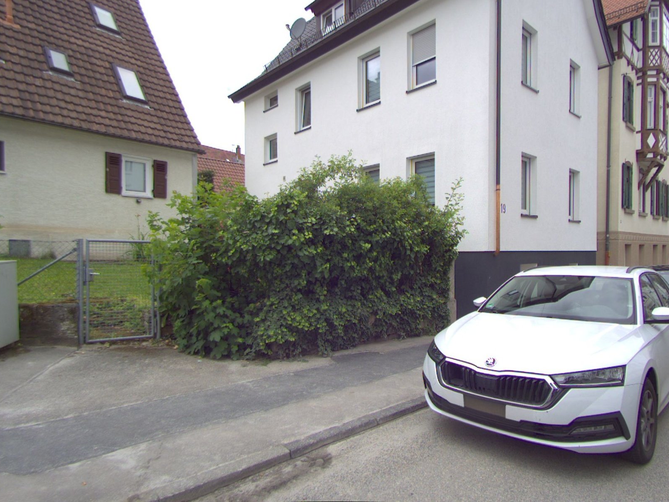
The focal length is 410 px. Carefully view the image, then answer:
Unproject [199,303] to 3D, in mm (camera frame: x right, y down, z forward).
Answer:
(-1781, 667, 5444)

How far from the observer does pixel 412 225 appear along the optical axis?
7.50 meters

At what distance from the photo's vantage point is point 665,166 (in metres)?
21.4

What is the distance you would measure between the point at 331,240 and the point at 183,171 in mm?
9357

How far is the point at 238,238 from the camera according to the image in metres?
5.62

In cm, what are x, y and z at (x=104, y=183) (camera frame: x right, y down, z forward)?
(-653, -184, 1178)

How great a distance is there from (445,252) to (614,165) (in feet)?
38.5

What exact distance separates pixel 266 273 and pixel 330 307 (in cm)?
110

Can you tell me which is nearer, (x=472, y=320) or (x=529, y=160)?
(x=472, y=320)

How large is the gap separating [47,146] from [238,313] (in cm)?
834

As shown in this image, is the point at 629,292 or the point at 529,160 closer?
the point at 629,292

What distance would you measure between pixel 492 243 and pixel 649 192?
16112 mm

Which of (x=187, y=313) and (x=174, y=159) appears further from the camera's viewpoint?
(x=174, y=159)

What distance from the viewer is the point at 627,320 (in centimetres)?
340

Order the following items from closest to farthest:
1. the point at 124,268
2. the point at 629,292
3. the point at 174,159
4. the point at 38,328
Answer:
1. the point at 629,292
2. the point at 38,328
3. the point at 124,268
4. the point at 174,159

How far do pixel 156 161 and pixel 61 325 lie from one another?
835 centimetres

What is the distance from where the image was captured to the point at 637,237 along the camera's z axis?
1779 centimetres

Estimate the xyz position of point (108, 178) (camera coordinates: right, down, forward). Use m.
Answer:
(-6.48, -2.00, 11.87)

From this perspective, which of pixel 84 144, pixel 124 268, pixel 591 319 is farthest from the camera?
pixel 84 144

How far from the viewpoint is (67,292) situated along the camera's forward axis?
6.42 metres

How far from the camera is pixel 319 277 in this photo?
670 centimetres

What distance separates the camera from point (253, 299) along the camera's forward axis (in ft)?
20.2

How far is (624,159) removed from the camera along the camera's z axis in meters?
16.4
